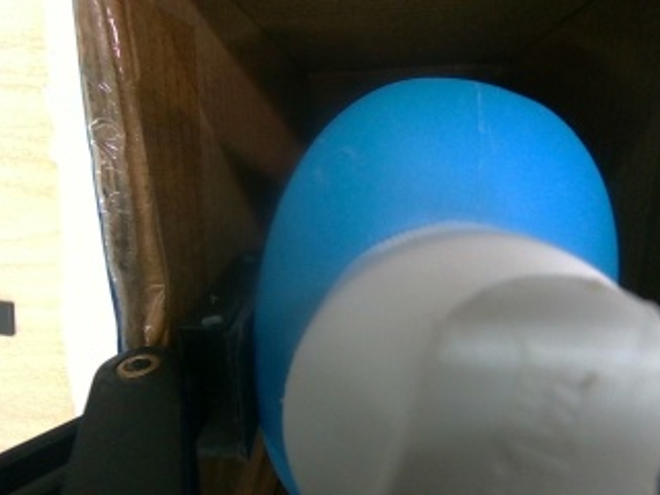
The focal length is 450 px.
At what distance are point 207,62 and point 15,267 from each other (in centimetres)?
24.7

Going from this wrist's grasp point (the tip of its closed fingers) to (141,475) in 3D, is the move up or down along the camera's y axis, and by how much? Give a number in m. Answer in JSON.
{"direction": "down", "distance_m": 0.019}

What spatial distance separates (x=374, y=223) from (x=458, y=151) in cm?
1.9

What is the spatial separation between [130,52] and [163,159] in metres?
0.02

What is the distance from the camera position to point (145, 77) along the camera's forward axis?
0.232ft

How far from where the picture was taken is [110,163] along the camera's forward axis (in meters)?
0.07

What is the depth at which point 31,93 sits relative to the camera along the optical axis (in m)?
0.25

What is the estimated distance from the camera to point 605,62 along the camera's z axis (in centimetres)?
9.3

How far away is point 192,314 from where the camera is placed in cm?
7.7

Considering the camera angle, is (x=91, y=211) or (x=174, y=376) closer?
(x=174, y=376)

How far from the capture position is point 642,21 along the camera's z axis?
0.09 m

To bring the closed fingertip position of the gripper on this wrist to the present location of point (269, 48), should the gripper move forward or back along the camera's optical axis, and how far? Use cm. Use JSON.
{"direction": "forward", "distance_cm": 2.2}

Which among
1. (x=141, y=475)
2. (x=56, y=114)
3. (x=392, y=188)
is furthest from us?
(x=56, y=114)

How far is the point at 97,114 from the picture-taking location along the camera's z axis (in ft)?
0.21

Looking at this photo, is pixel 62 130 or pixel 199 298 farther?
pixel 62 130

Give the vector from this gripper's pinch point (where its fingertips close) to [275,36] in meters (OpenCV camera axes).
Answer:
(-0.034, -0.072, 0.024)

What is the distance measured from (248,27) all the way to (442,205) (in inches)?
2.69

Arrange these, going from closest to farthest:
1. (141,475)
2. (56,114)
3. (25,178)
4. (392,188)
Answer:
(141,475)
(392,188)
(56,114)
(25,178)

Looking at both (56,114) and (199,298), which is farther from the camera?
(56,114)

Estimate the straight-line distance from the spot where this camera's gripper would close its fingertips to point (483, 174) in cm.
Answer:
4.5

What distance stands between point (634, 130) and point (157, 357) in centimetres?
10.0

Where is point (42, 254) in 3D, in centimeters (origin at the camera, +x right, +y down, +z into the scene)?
(-16.7, 0.4, 27.1)

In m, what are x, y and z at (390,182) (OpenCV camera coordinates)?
(0.010, -0.011, 0.075)

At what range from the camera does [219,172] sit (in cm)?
10.1

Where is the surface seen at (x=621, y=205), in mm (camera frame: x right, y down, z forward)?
(60, -9, 88)

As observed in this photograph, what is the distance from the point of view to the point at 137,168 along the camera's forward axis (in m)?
0.07
